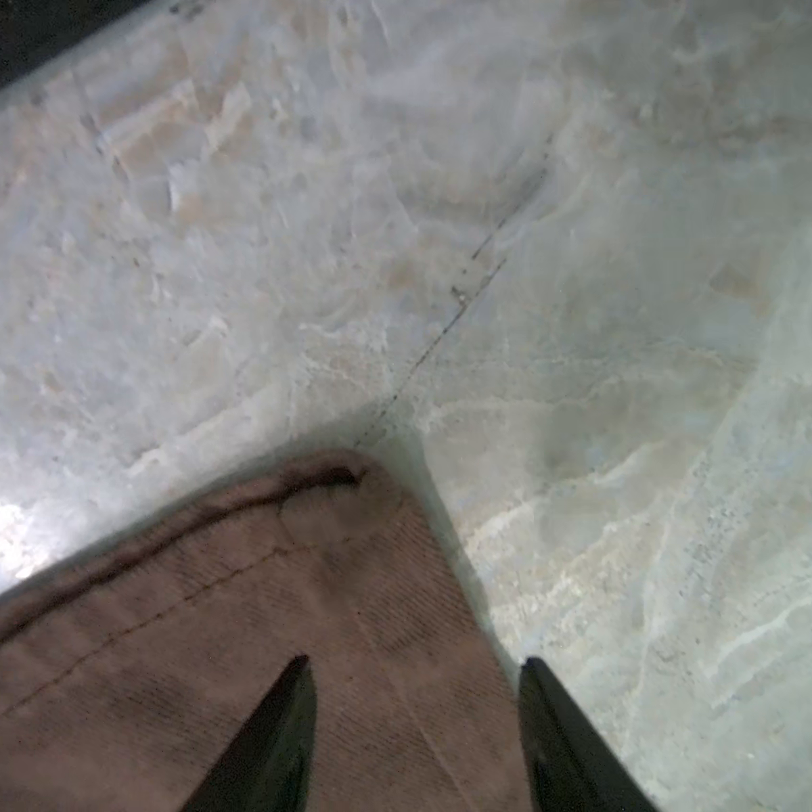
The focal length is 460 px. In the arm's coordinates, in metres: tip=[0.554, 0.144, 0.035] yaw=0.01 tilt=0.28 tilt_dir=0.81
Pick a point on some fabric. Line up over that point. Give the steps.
Fabric: at (84, 697)
Where the gripper would land: (395, 616)
Error right in the image ≈ -0.070 m
Error up in the image ≈ -0.009 m
Image right, in the arm's axes = (cos(yaw), sin(yaw)) = (cos(0.01), sin(0.01)) = (1.000, 0.010)
Image up, in the arm's axes = (-sin(yaw), cos(yaw)) = (-0.010, 1.000)
Move = error right × image right + error up × image up = -0.070 × (1.000, 0.010) + (-0.009) × (-0.010, 1.000) = (-0.070, -0.010) m
New position = tip + move = (0.554, 0.144) + (-0.070, -0.010) = (0.484, 0.134) m
Length of the move = √((-0.070)² + (-0.010)²) = 0.071 m
Lined up to begin with (within 0.02 m)? 0.071 ≥ 0.02, so no
